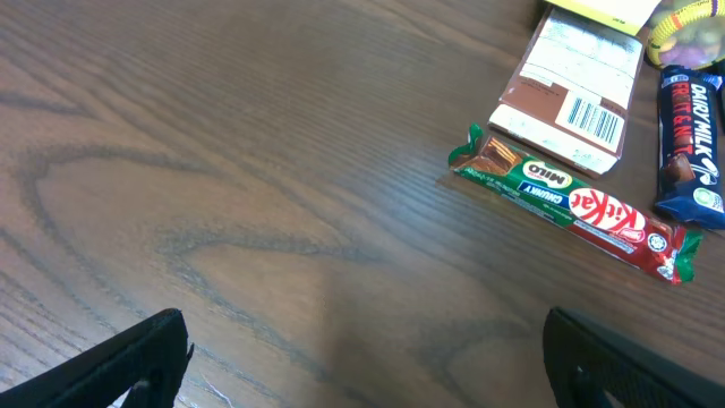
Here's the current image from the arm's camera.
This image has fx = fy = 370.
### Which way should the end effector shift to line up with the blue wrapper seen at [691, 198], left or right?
That's right.

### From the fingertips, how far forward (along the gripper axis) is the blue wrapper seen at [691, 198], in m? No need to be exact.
Roughly 0.12 metres.

